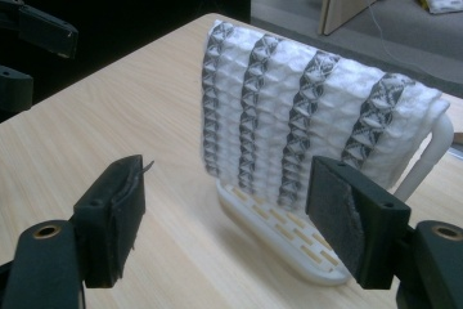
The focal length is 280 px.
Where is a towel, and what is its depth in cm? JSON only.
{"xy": [300, 104], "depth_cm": 15.9}
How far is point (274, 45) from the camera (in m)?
0.161
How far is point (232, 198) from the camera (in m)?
0.298
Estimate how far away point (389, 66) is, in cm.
140.9
